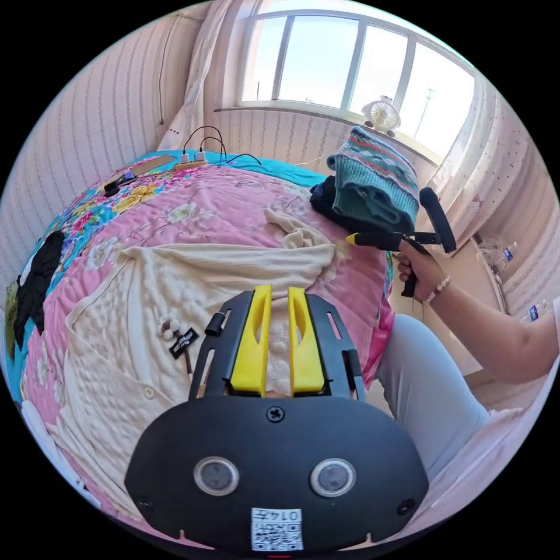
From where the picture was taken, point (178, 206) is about 458 mm away.
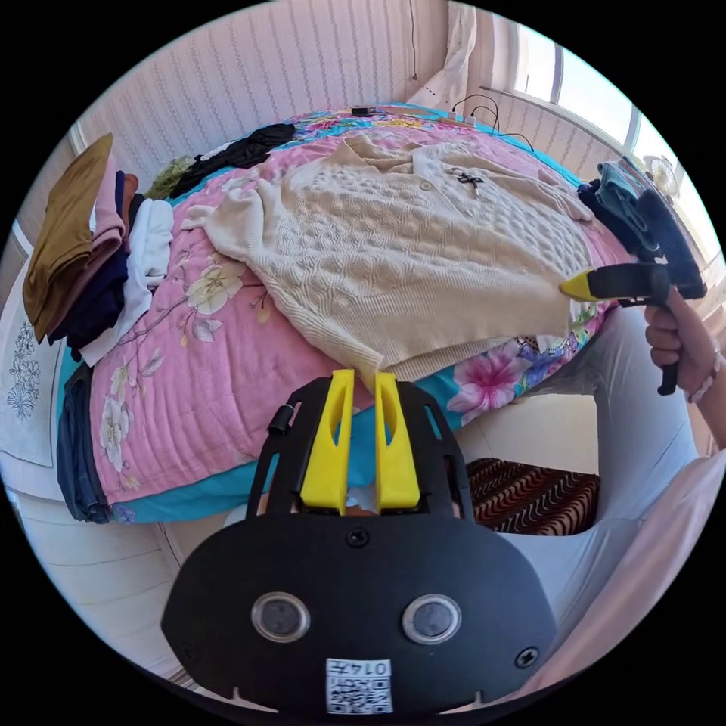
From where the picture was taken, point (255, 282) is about 247 mm away.
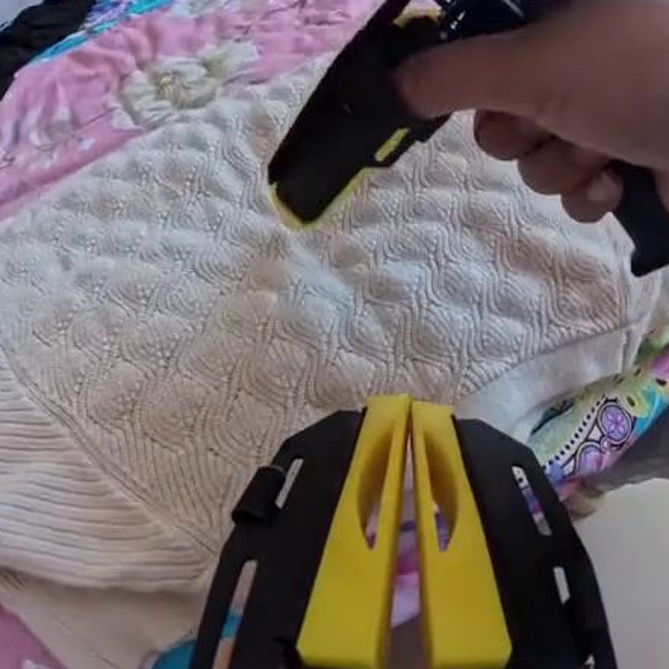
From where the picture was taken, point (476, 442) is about 96 mm away.
